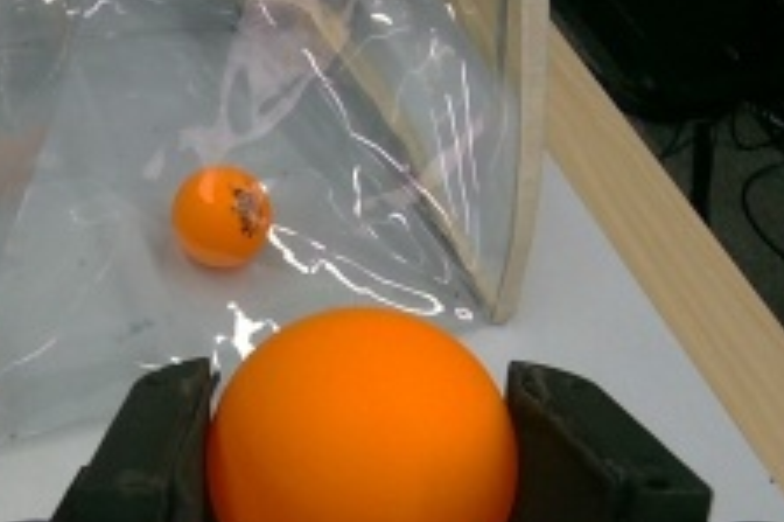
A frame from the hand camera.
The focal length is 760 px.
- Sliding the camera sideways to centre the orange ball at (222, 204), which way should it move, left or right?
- left
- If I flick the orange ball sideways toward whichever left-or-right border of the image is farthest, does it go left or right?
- right
